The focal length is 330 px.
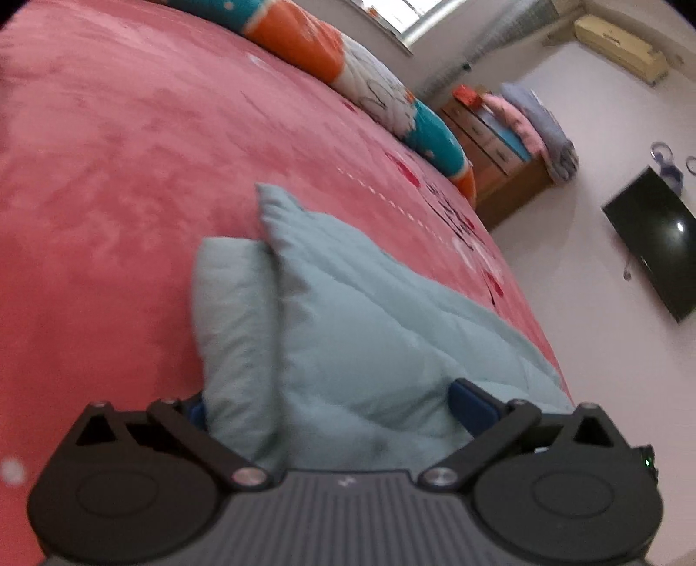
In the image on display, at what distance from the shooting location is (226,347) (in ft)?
0.358

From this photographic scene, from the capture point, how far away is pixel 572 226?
4.316ft

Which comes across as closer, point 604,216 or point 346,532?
point 346,532

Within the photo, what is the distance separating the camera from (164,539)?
1.46 inches

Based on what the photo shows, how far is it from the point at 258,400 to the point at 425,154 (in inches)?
35.02

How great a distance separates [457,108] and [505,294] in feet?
5.623

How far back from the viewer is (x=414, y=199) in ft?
1.476

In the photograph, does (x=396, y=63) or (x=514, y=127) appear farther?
(x=396, y=63)

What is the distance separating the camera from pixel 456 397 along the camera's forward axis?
12.5 cm

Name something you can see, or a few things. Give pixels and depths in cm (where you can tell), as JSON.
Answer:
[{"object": "pale blue padded garment", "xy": [348, 330]}, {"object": "wooden dresser", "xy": [500, 157], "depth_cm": 141.5}, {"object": "pink bedspread", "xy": [108, 173], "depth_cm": 13.2}, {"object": "wall TV", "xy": [656, 243]}]

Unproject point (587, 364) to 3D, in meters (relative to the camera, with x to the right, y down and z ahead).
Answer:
(1.098, 0.269, 1.144)

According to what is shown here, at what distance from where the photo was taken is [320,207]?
10.29 inches

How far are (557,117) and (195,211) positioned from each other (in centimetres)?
217.0

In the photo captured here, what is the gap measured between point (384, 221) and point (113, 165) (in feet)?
0.866

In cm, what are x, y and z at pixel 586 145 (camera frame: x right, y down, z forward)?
(135.4, -89.2, 126.9)

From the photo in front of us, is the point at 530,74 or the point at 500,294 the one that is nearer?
the point at 500,294

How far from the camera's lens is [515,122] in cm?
128.9

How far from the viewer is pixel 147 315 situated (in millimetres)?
118
